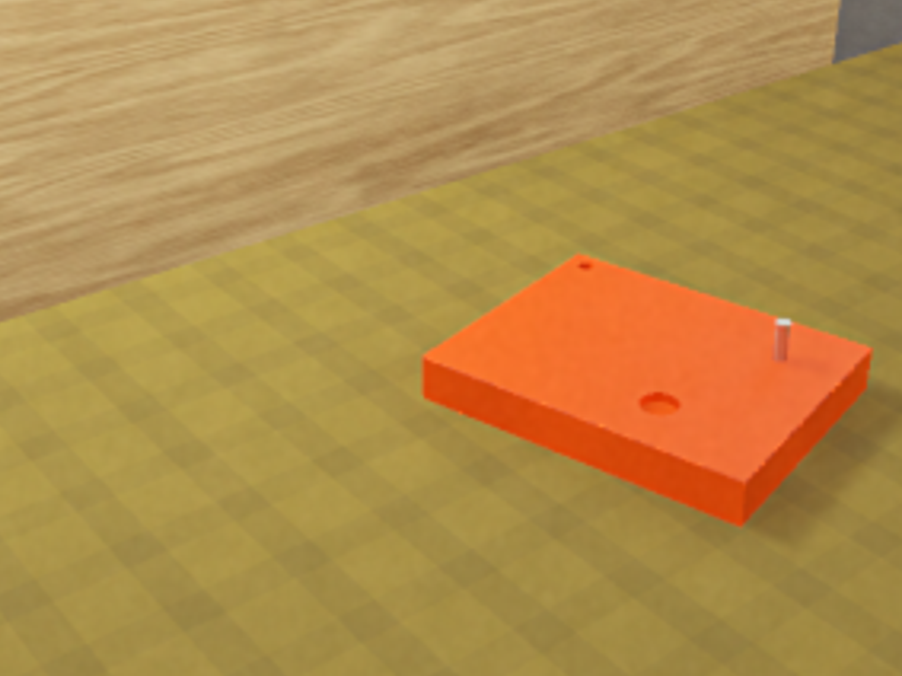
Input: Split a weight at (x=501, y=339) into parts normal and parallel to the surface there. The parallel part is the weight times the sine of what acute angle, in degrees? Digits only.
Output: 0
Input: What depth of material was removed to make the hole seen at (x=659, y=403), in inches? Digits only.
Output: 0.2
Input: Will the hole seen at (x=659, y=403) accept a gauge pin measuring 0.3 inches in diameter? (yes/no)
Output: Yes.
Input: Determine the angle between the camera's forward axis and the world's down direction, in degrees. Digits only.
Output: 60
